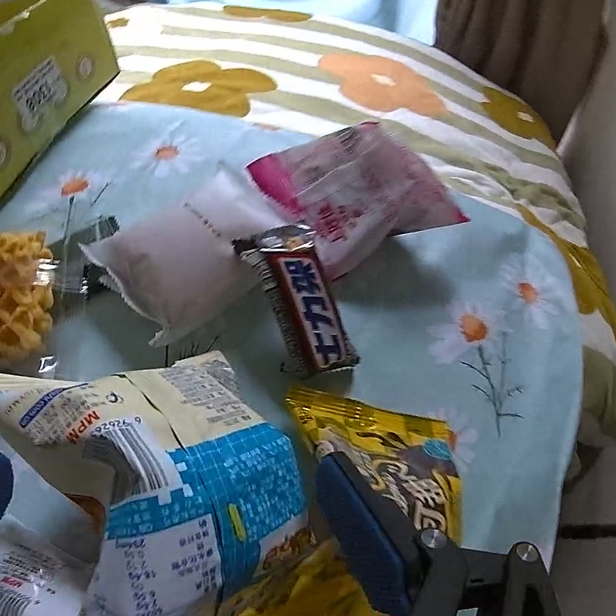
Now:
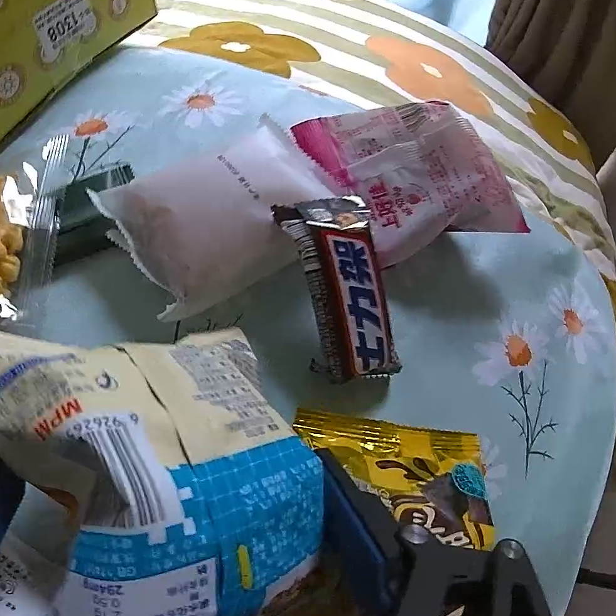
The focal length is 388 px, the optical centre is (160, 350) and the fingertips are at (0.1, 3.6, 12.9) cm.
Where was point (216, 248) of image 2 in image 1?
[191, 282]
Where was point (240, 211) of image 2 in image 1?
[207, 249]
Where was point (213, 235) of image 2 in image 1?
[187, 272]
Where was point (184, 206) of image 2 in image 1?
[161, 251]
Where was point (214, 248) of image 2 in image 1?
[189, 283]
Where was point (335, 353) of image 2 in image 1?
[298, 353]
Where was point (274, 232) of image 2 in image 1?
[236, 262]
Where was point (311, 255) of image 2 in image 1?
[268, 276]
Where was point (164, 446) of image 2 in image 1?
[162, 437]
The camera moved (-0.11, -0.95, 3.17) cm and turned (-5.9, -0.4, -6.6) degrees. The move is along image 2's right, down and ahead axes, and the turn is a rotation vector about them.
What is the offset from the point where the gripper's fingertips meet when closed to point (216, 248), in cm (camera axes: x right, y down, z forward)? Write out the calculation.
In image 1: (191, 282)
Lens distortion: too large to triangulate
Estimated depth ≈ 14.3 cm
Right of the camera = (x - centre x) × depth / focal length = (216 - 160) × 14.3 / 388 = 2.1 cm
Down from the camera = (y - centre y) × depth / focal length = (248 - 350) × 14.3 / 388 = -3.8 cm
From the fingertips = (right, down, depth) - fingertips = (2.1, -3.8, 14.3) - (0.1, 3.6, 12.9) = (2.0, -7.4, 1.4) cm
Between the fingers? no
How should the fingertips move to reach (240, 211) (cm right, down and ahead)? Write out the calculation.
In image 1: (207, 249)
Lens distortion: too large to triangulate
Estimated depth ≈ 14.2 cm
Right of the camera ≈ 3.1 cm
Down from the camera ≈ -5.4 cm
From the fingertips = (right, down, depth) - fingertips = (3.1, -5.4, 14.2) - (0.1, 3.6, 12.9) = (3.0, -9.0, 1.3) cm
Between the fingers? no
